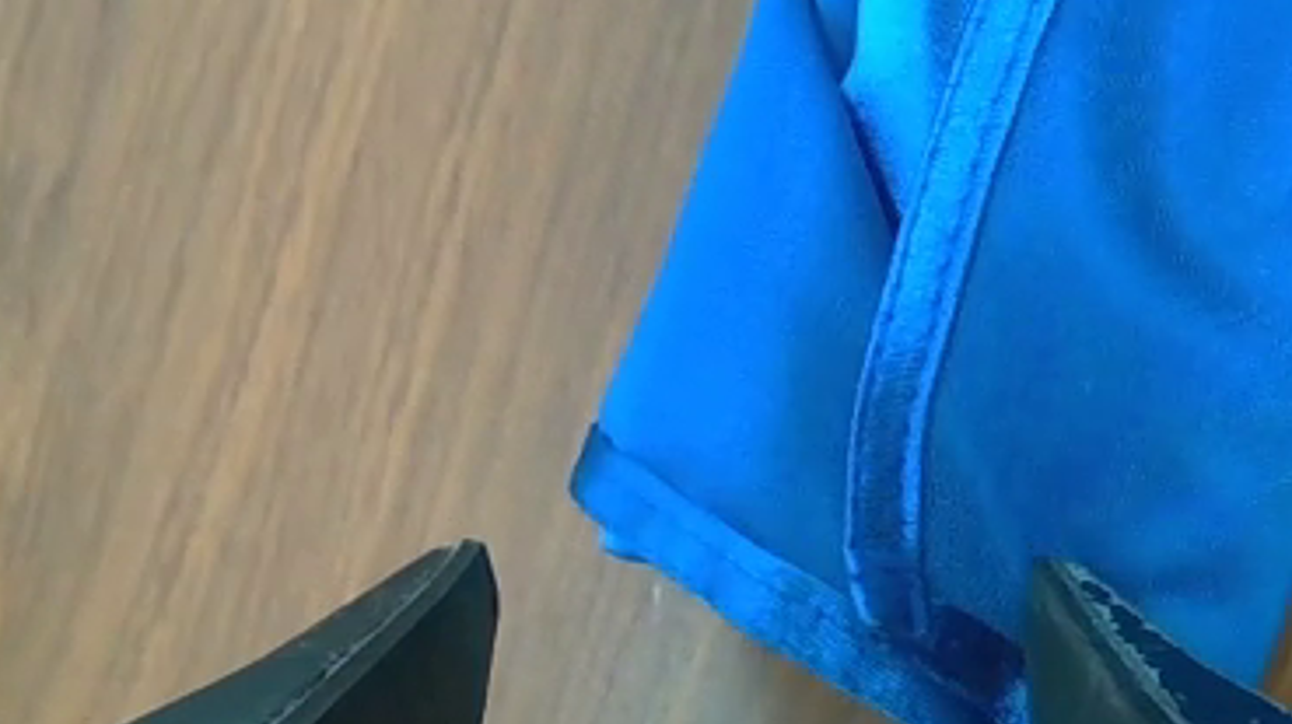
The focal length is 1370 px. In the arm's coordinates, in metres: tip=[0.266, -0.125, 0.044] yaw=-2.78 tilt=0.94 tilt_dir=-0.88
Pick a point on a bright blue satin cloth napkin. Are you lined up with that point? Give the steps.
Bright blue satin cloth napkin: pixel (1055, 229)
Spot straight below the gripper: (756, 589)
Error right in the image: about 0.032 m
Error up in the image: about 0.038 m
Image right, in the arm's axes = (cos(yaw), sin(yaw)) = (cos(-2.78), sin(-2.78)) = (-0.935, -0.354)
Image up, in the arm's axes = (-sin(yaw), cos(yaw)) = (0.354, -0.935)
Move = error right * image right + error up * image up = 0.032 * (-0.935, -0.354) + 0.038 * (0.354, -0.935) = (-0.016, -0.047) m
Goal = tip + move = (0.266, -0.125) + (-0.016, -0.047) = (0.250, -0.172) m
Length of the move = sqrt((-0.016)^2 + (-0.047)^2) = 0.050 m
Lined up (within 0.02 m)? 0.050 >= 0.02, so no
